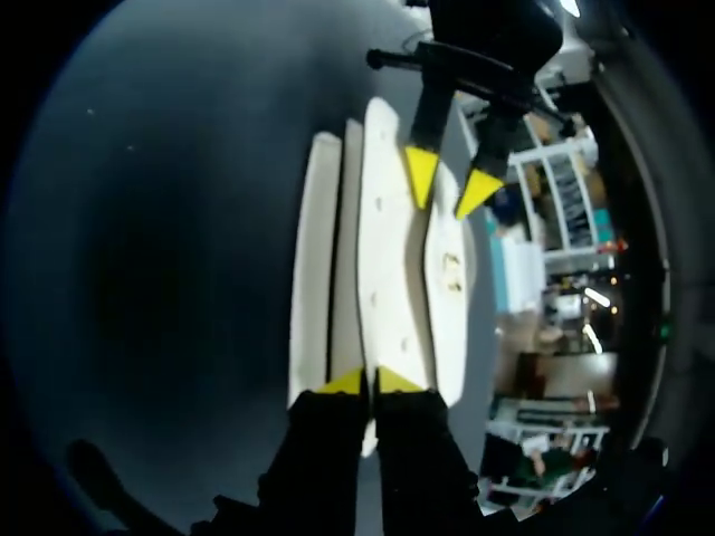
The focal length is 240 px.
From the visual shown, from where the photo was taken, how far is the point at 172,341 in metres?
0.082

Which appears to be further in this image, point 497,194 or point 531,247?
point 497,194

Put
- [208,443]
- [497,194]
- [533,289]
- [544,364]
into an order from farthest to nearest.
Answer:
[544,364] > [497,194] > [533,289] > [208,443]

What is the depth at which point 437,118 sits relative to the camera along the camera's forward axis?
12.7cm

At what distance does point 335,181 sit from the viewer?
0.505ft

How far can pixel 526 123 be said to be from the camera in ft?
6.597

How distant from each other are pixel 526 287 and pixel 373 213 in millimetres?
1622

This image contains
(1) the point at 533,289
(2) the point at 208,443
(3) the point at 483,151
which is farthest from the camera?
(1) the point at 533,289

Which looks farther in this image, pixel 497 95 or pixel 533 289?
pixel 533 289

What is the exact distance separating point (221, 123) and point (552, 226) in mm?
3010

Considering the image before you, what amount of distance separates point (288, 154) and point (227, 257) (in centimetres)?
8.0

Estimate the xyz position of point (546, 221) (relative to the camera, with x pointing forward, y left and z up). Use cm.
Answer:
(214.5, -205.4, 65.3)

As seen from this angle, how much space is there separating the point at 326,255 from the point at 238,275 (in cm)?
5.5

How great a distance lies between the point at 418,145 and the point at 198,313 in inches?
6.28

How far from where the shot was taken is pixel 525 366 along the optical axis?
372.6cm

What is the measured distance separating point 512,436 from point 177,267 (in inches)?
150.88

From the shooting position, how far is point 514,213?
7.940 ft

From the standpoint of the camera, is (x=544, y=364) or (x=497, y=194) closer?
(x=497, y=194)

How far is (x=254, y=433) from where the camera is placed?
0.102 meters

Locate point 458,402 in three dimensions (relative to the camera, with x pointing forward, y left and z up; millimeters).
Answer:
(281, -123, -173)

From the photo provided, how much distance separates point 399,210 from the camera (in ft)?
0.459

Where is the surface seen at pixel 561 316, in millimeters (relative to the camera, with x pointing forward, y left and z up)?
(3372, -3612, -728)

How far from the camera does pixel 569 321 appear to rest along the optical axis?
3.267 meters
